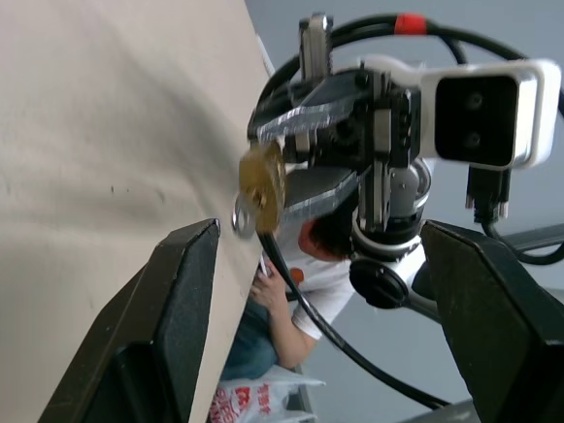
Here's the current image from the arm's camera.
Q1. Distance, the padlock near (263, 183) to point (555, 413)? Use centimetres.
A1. 8.0 centimetres

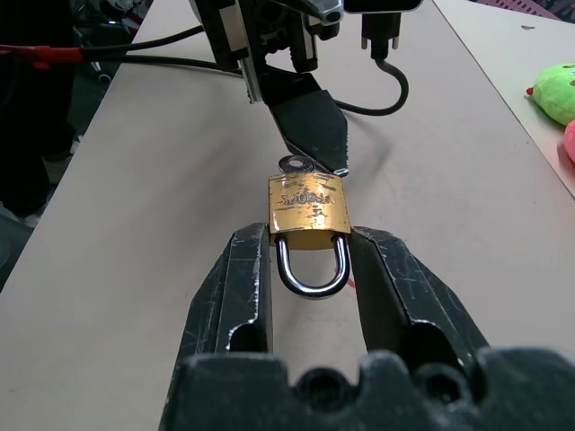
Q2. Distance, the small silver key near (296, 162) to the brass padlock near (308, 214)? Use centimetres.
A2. 2.9 centimetres

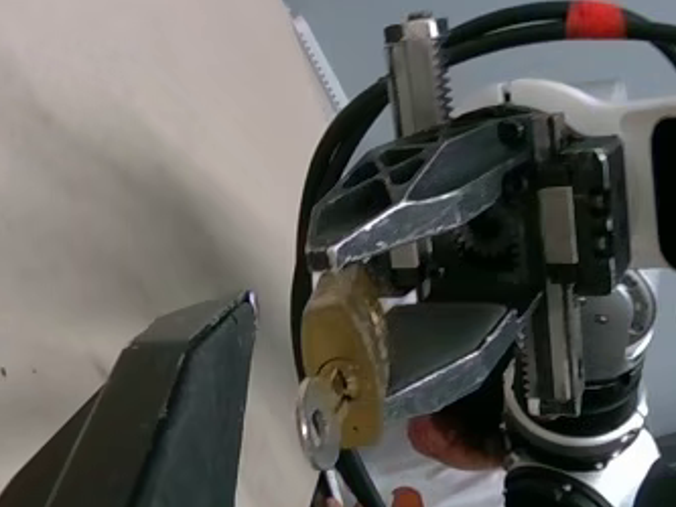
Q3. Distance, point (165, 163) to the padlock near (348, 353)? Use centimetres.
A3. 20.2 centimetres

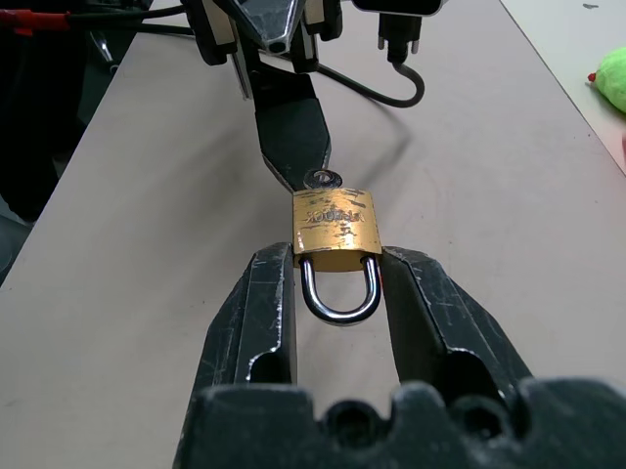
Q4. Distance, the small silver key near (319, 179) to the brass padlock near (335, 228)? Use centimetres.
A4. 4.0 centimetres

